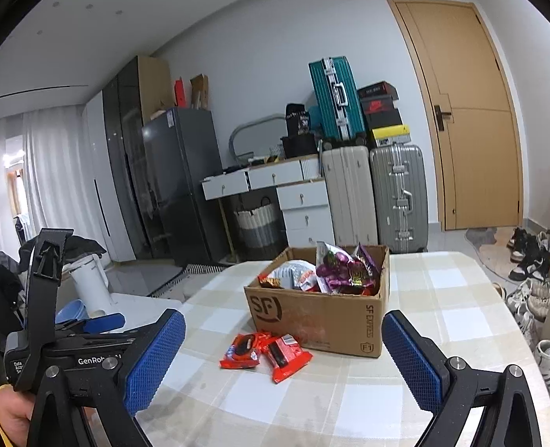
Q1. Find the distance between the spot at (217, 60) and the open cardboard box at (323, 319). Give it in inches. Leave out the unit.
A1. 122.1

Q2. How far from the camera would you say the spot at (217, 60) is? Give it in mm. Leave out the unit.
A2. 2410

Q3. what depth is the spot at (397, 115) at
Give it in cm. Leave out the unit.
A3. 168.2

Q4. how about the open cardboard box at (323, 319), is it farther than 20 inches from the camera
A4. No

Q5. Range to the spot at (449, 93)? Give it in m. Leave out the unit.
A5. 1.801

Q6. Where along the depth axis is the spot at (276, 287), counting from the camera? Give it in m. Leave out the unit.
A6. 0.418

